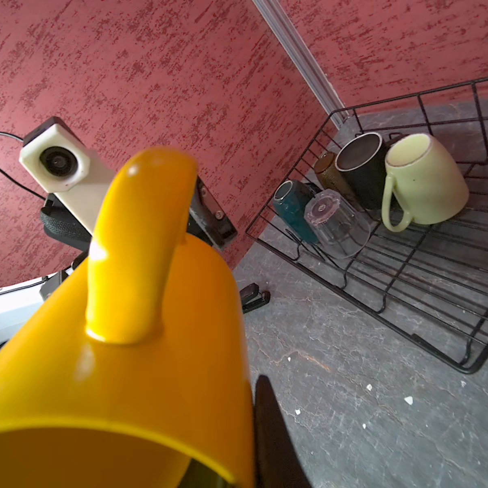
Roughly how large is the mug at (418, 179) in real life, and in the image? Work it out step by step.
Actual span ~ 12.2 cm
Opposite edges: (409, 135), (429, 224)
Span in the image = sqrt((429 - 409)**2 + (224 - 135)**2) = 91 px
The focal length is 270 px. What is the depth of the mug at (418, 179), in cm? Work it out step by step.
Depth = focal length * actual span / span in the image = 270 * 12.2 / 91 = 36.2 cm
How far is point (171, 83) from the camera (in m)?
0.663
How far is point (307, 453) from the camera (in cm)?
37.8
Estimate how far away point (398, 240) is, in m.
0.456
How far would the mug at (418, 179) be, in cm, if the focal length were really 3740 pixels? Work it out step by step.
Depth = focal length * actual span / span in the image = 3740 * 12.2 / 91 = 501.4 cm
